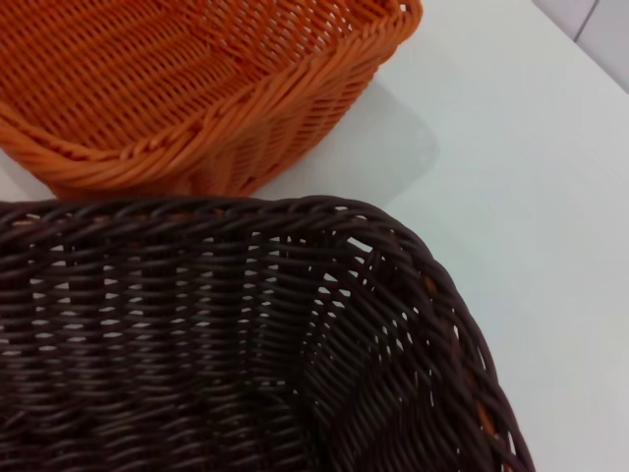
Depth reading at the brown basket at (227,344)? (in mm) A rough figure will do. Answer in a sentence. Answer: Judging by eye, the brown basket at (227,344) is 234 millimeters from the camera.
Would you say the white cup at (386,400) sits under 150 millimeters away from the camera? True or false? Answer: I can't see the white cup here.
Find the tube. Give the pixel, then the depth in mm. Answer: I'd need a view that shows the tube, and this one doesn't.
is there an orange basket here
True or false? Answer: true
